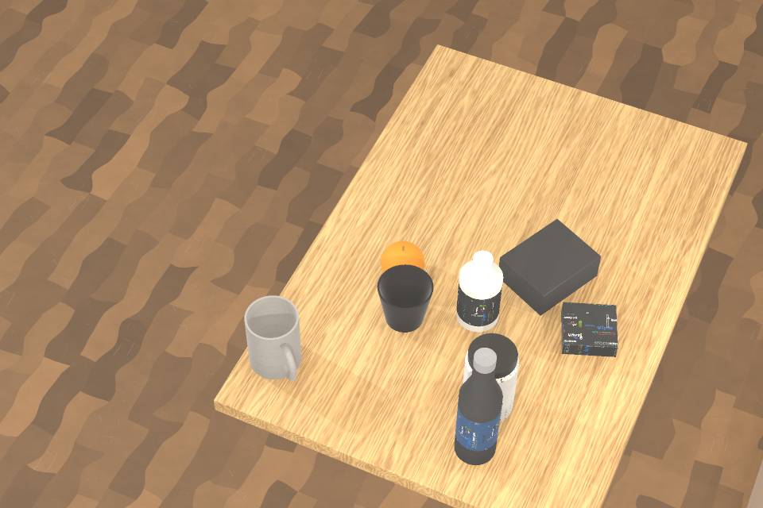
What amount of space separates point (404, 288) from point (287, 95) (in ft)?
4.147

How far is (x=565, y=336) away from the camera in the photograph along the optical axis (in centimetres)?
209.8

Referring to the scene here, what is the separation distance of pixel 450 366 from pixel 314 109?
131.6cm

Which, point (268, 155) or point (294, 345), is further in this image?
point (268, 155)

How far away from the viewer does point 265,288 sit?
2.955 meters

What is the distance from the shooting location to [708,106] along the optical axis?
329.3 centimetres

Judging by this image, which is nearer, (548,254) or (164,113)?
(548,254)

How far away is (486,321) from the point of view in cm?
211.6

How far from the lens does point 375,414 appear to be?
2043 mm

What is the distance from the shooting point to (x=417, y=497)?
2652 millimetres

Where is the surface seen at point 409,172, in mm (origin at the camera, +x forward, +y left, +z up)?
(2335, -47, 136)

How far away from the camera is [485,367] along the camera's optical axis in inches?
71.66

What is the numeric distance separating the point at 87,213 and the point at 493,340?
139.5 cm

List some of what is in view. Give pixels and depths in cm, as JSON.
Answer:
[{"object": "bottle", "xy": [478, 411], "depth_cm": 188.1}]

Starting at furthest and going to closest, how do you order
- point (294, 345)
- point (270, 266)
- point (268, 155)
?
point (268, 155) > point (270, 266) > point (294, 345)

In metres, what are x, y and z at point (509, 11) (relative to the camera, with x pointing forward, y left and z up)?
(3.494, -0.321, 0.606)

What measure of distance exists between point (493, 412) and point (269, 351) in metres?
0.349

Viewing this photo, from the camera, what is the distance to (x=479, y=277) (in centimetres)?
205.1
